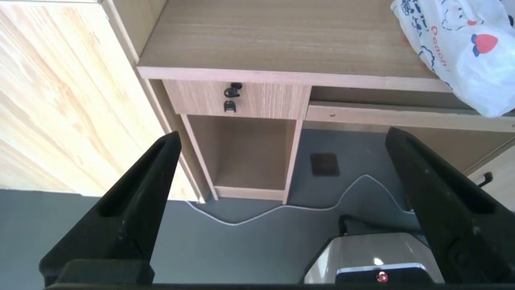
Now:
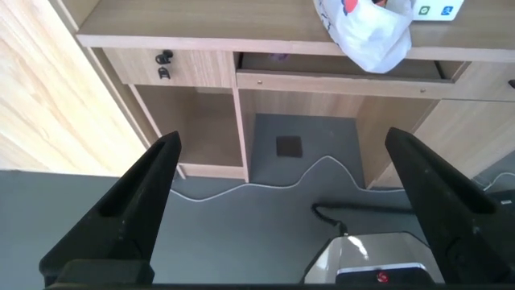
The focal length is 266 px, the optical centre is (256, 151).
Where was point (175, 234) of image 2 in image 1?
[213, 262]
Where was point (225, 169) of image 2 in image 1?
[264, 192]
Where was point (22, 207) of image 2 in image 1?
[47, 231]
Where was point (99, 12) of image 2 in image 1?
[158, 38]
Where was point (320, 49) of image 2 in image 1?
[419, 85]
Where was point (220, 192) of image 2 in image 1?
[256, 215]
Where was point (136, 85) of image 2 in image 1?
[188, 115]
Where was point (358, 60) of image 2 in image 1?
[477, 104]
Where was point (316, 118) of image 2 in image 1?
[351, 133]
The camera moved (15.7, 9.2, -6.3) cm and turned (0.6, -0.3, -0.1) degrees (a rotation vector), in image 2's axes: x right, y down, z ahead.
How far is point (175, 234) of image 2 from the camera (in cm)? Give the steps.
In image 1: (213, 262)
Lens distortion: small
With the camera's turn undone = (213, 262) rotated by (-0.6, 0.3, 0.1) degrees = (214, 265)
Parallax in x = 214 - 175 = 39 px
Pixels from centre = 214 - 256 = -42 px
Depth = (focal length * move right - pixels from centre * move ahead) / parallax = (266 * 15.7 - (-42) * (-6.3)) / 39 = (4176.2 - 264.6) / 39 = 3911.6 / 39 = 100.3 cm
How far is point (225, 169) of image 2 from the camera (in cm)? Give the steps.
In image 1: (264, 192)
Lens distortion: small
With the camera's turn undone = (264, 192) rotated by (-0.6, 0.3, 0.1) degrees = (265, 195)
Parallax in x = 265 - 225 = 40 px
Pixels from centre = 265 - 256 = 9 px
Depth = (focal length * move right - pixels from centre * move ahead) / parallax = (266 * 15.7 - 9 * (-6.3)) / 40 = (4176.2 - (-56.7)) / 40 = 4232.9 / 40 = 105.8 cm
